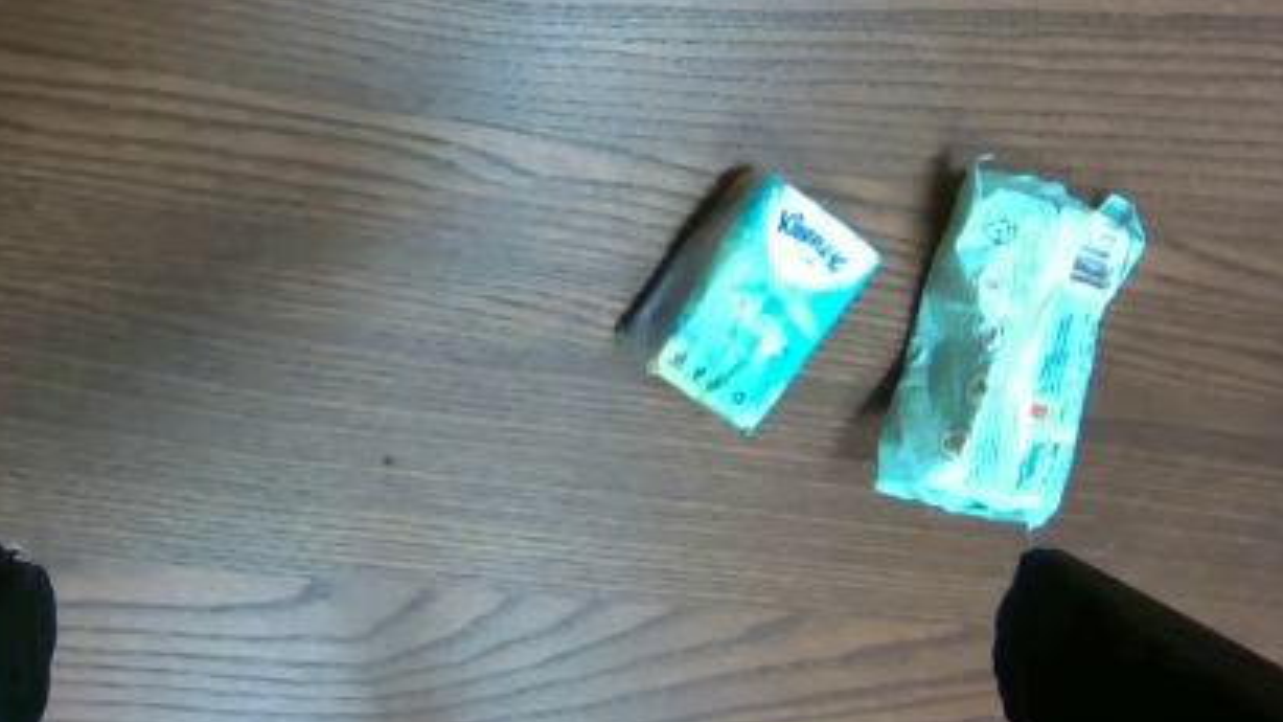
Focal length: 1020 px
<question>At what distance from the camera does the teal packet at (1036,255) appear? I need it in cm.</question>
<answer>Close to 34.3 cm.</answer>
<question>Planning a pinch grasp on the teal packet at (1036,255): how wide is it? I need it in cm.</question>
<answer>Approximately 6.1 cm.</answer>
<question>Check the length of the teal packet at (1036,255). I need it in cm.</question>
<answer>I'd guess 11.5 cm.</answer>
